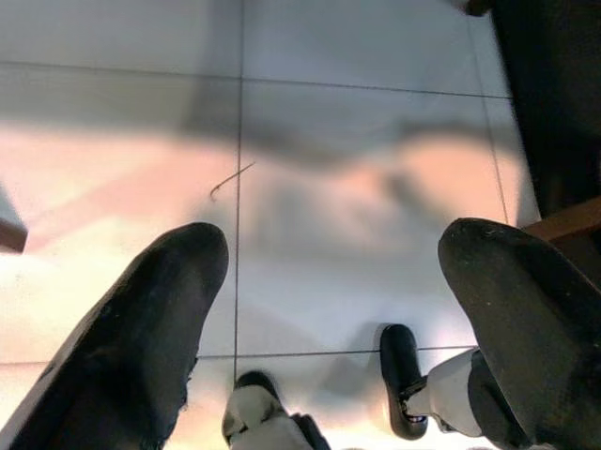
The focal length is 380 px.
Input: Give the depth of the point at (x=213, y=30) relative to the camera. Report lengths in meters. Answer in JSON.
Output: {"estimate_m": 0.862}
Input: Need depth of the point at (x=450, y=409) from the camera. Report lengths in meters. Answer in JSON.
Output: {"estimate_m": 0.430}
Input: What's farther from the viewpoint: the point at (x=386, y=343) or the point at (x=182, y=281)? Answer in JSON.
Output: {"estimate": "point at (x=386, y=343)"}
